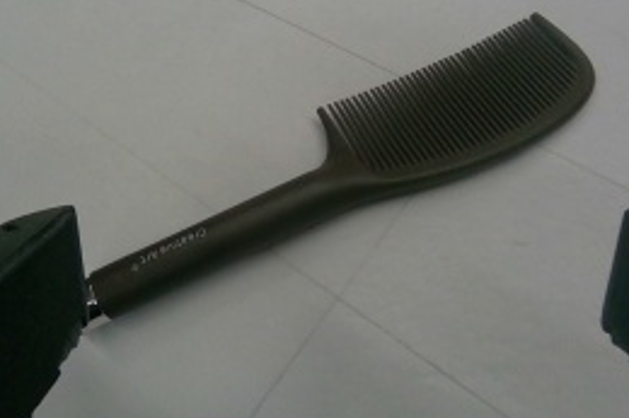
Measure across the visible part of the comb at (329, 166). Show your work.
True span ≈ 20.5 cm
Endpoints: (112, 261), (584, 56)
Span in pixels = √((584 - 112)² + (261 - 56)²) = 515 px
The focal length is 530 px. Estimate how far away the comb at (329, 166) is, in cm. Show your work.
Distance = focal length · true span / span in pixels = 530 · 20.5 / 515 = 21.1 cm
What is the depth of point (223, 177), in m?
0.216
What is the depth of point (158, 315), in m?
0.196
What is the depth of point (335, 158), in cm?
20.0
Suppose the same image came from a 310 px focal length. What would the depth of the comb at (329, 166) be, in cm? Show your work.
Distance = focal length · true span / span in pixels = 310 · 20.5 / 515 = 12.3 cm
